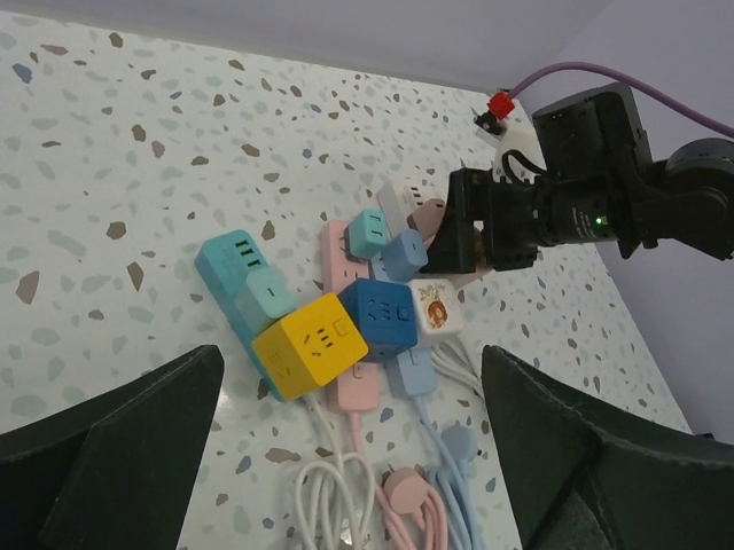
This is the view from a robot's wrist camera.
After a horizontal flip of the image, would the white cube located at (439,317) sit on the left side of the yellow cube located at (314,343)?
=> yes
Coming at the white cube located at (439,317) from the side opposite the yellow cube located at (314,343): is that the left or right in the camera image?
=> right
